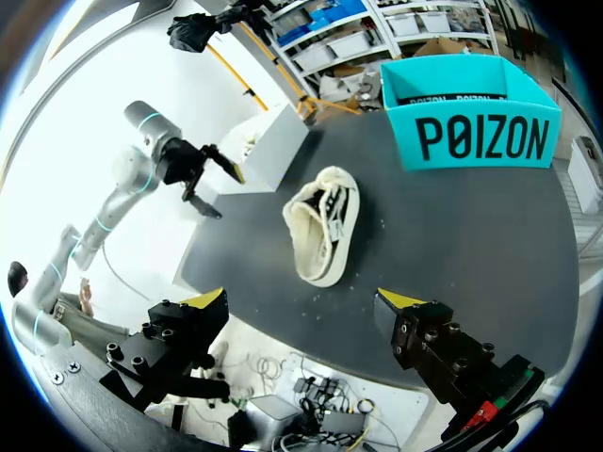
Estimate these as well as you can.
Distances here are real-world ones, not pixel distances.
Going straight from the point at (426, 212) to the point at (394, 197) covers 3.0 in.
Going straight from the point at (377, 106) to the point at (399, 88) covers 51.4 in.
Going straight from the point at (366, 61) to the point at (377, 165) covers 92.3 in.
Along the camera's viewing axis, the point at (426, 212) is 12.2 in out.
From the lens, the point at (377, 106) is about 58.3 in away.
